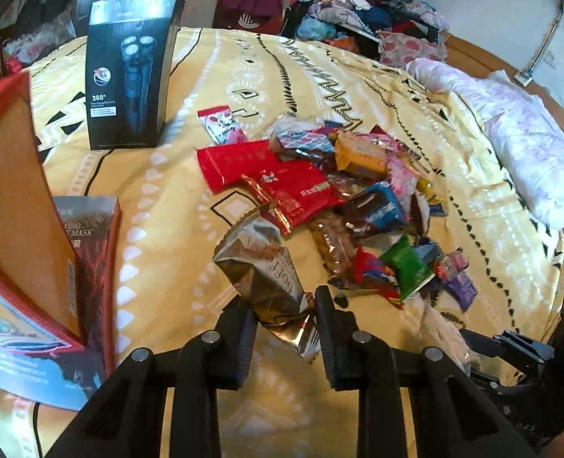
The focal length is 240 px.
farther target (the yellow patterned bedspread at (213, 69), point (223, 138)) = The yellow patterned bedspread at (213, 69).
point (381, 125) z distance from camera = 19.2 in.
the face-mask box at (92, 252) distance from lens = 5.6 in.
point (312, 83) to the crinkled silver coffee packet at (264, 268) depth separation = 17.1 in.
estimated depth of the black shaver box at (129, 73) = 6.8 in.
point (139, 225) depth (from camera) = 7.2 in.
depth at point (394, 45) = 36.6 in.
